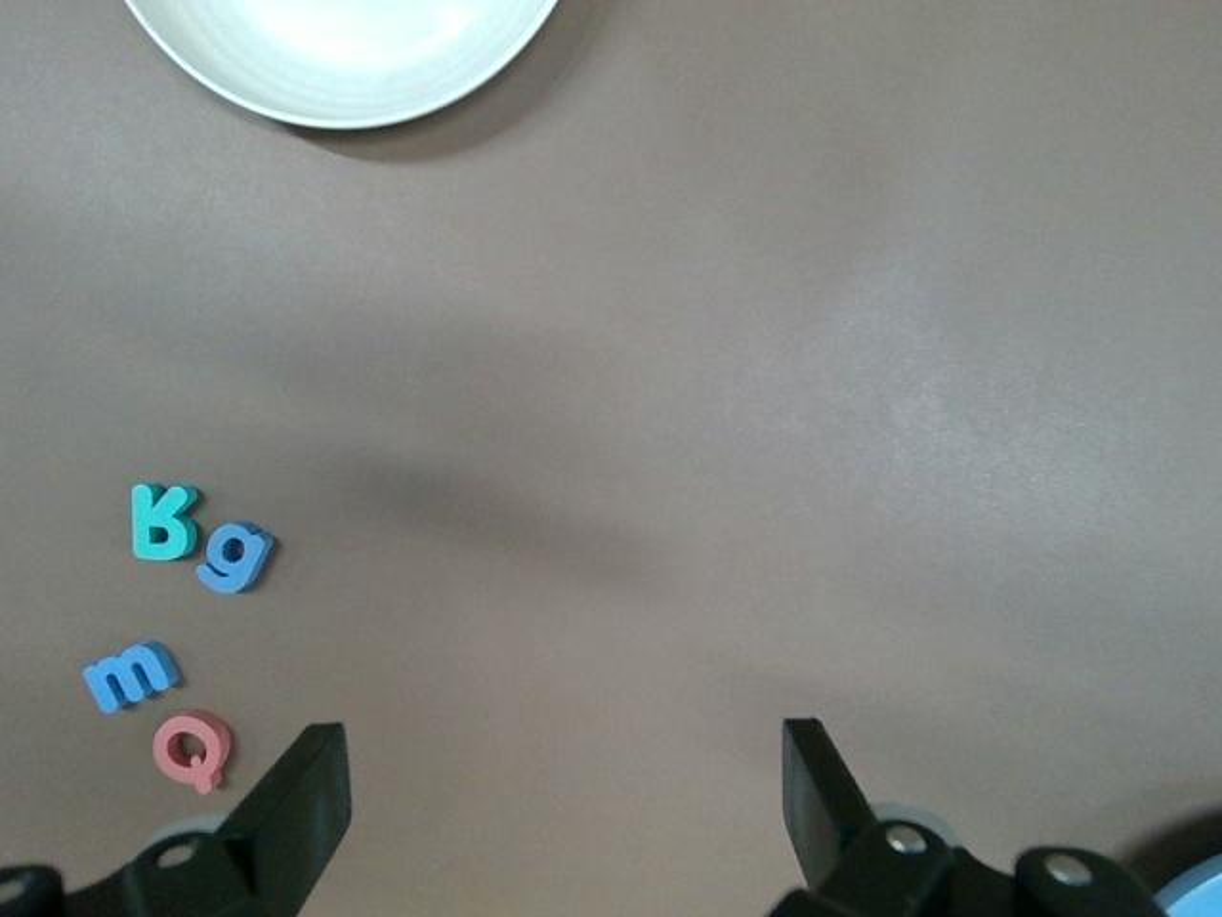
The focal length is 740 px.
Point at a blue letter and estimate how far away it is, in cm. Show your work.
Position in the image: (239, 545)
Edge pixels: (216, 591), (250, 524)
Size in the image = sqrt((250 - 216)^2 + (591 - 524)^2) = 75 px
Real size ≈ 3.5 cm
Depth = focal length * real size / size in the image = 740 * 3.5 / 75 = 34.5 cm
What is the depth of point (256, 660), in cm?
34.1
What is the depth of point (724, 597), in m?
0.328
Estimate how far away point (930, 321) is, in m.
0.311
